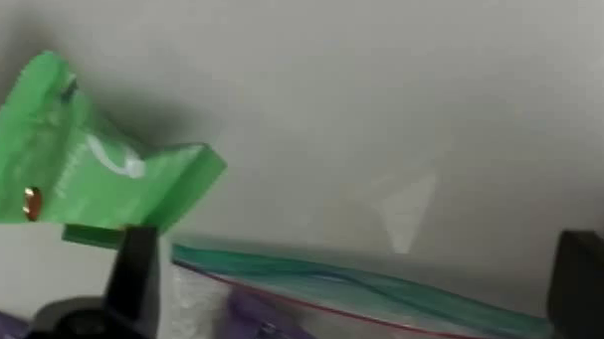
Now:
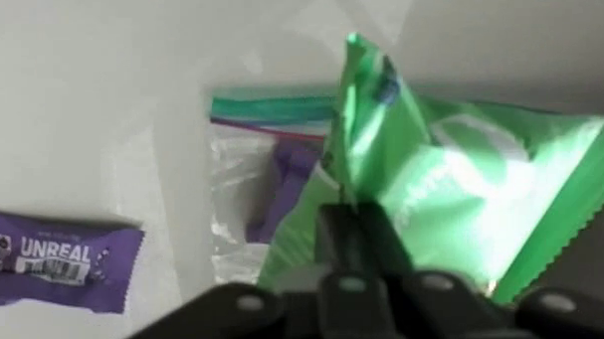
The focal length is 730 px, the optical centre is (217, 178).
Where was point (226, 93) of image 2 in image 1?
[184, 241]
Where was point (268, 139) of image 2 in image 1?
[224, 287]
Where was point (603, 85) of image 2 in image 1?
[546, 288]
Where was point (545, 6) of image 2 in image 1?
[479, 206]
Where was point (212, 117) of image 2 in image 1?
[173, 259]
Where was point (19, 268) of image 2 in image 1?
out of view
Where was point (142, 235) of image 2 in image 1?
out of view
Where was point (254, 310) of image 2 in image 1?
on the gripper
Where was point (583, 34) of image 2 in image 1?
[519, 236]
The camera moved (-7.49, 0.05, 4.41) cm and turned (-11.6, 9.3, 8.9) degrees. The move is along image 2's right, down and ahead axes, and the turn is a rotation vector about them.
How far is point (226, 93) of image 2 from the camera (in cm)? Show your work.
In image 1: (184, 241)
Lens distortion: small
Corrected for the turn = (184, 241) rotated by (11.6, -9.3, -8.9) degrees = (62, 107)
Shift in x = 62 - 226 = -164 px
Pixels from centre = 62 - 217 = -155 px
Depth = (focal length * move right - pixels from centre * move ahead) / shift = (730 * (-7.49) - (-155) * 4.41) / (-164) = (-5467.7 - (-683.55)) / (-164) = -4784.15 / (-164) = 29.2 cm
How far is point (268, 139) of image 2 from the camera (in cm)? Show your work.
In image 1: (224, 287)
Lens distortion: small
Corrected for the turn = (224, 287) rotated by (11.6, -9.3, -8.9) degrees = (111, 146)
Shift in x = 111 - 268 = -157 px
Pixels from centre = 111 - 217 = -106 px
Depth = (focal length * move right - pixels from centre * move ahead) / shift = (730 * (-7.49) - (-106) * 4.41) / (-157) = (-5467.7 - (-467.46)) / (-157) = -5000.24 / (-157) = 31.8 cm
